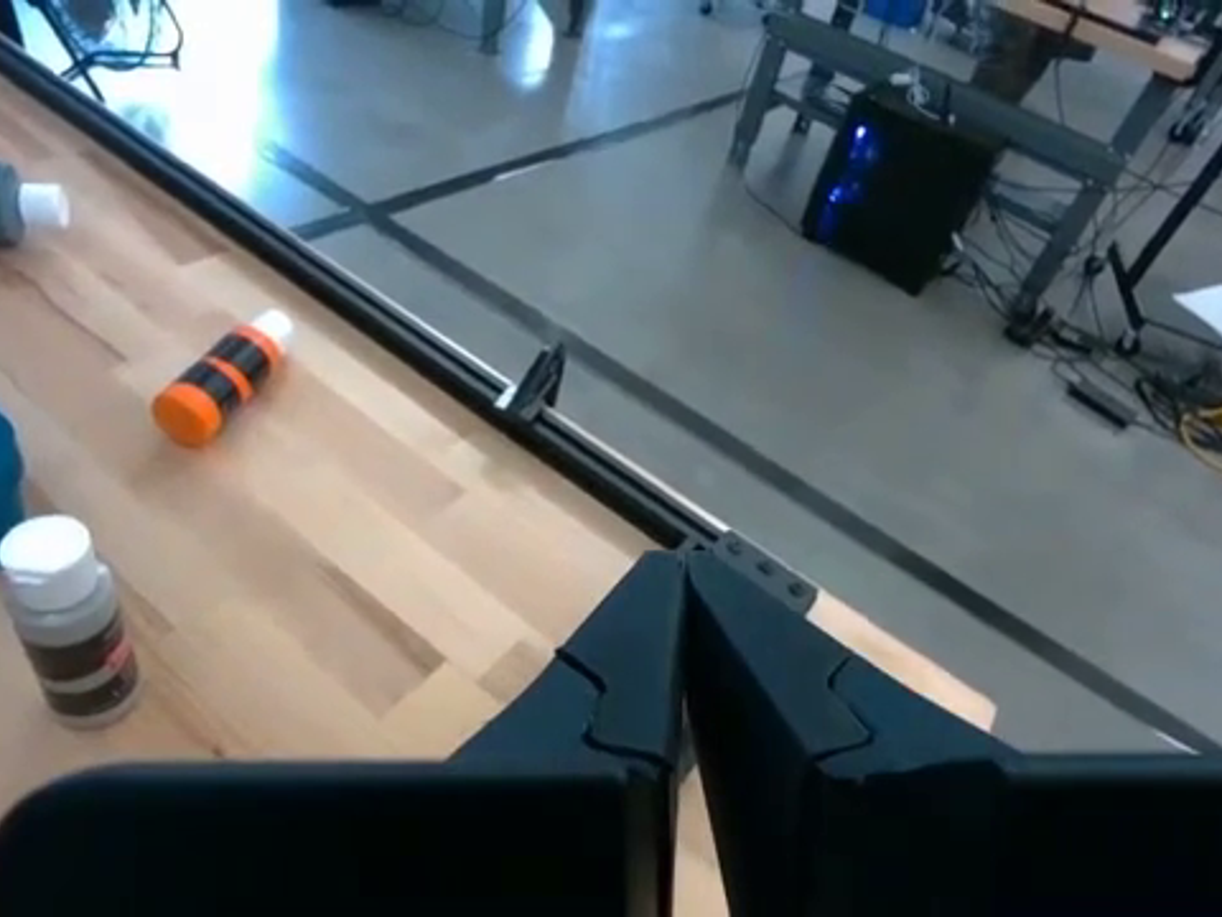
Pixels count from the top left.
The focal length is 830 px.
[request] I need the width of the orange-and-black paint bottle near 212,390. Give it in meters. Format: JSON
[reply] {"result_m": 0.032}
[request] How far off is the orange-and-black paint bottle near 212,390 from whoever took this picture in meters? Format: JSON
[reply] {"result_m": 0.447}
